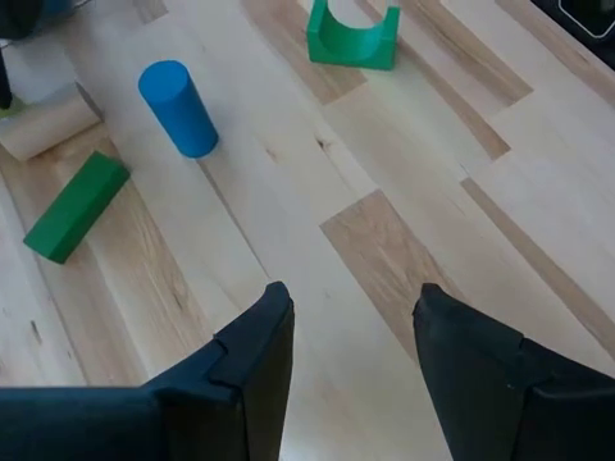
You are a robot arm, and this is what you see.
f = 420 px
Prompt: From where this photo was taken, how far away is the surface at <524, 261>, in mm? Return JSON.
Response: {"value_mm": 240}

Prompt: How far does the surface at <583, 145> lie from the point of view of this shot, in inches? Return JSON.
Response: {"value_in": 10.3}

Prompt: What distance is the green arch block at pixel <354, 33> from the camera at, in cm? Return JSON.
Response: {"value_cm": 29.8}

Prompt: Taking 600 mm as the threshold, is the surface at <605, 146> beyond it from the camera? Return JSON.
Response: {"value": false}

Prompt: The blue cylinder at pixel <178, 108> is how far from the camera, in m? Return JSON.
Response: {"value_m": 0.239}

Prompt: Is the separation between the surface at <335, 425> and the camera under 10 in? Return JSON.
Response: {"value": true}

